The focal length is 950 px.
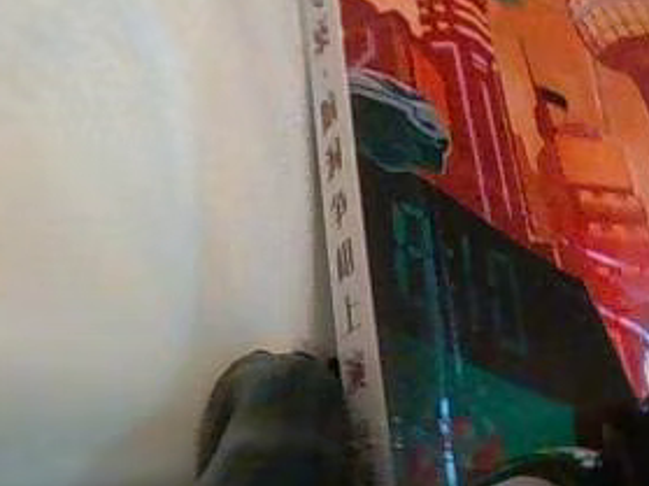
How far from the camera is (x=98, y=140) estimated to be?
4.24 inches

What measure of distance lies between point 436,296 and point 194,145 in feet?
0.11

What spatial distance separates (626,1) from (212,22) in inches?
2.08

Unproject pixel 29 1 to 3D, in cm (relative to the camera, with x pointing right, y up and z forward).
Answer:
(-3.2, 2.7, 11.2)

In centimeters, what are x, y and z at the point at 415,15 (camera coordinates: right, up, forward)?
(1.1, 2.7, 11.4)

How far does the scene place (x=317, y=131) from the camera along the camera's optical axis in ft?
0.37

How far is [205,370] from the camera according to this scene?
0.10m

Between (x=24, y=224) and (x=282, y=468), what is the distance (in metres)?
0.04

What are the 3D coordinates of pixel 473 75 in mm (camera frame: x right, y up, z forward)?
(18, 20, 112)

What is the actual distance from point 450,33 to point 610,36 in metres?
0.02

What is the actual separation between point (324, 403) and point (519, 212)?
0.04 meters

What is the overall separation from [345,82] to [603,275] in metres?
0.04

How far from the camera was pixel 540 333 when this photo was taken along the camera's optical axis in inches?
3.90

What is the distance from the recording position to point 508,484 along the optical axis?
3.53 inches

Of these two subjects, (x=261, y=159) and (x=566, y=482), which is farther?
(x=261, y=159)

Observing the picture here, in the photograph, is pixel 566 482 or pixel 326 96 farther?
pixel 326 96

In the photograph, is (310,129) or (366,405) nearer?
(366,405)

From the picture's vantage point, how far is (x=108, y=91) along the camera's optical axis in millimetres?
111

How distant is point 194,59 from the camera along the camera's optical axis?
11.7cm

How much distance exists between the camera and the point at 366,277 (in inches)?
3.87

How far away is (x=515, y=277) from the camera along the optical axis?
10.2 centimetres
